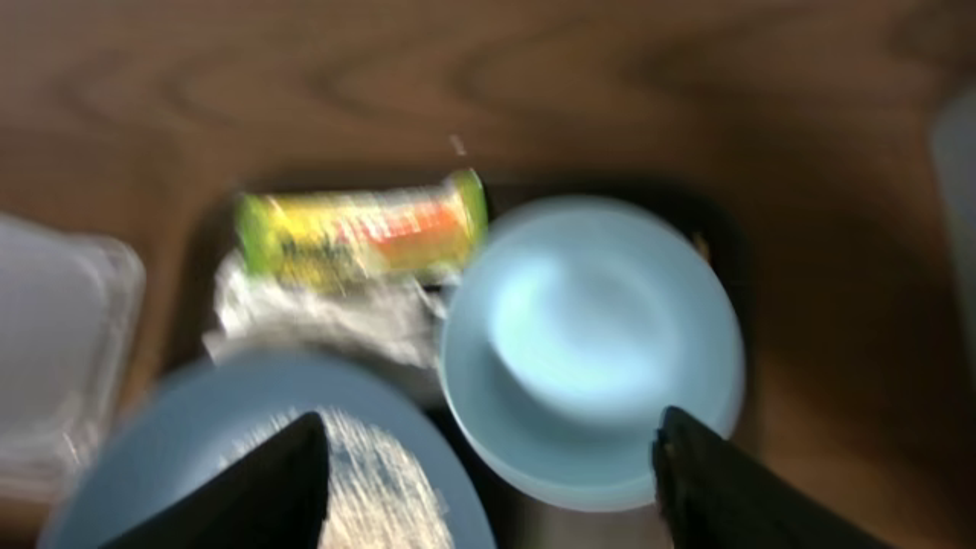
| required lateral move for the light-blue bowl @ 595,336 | right |
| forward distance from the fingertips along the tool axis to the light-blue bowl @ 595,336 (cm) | 14 |
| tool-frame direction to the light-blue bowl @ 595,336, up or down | down |
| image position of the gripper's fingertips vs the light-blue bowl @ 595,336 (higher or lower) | lower |
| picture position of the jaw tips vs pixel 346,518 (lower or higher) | higher |
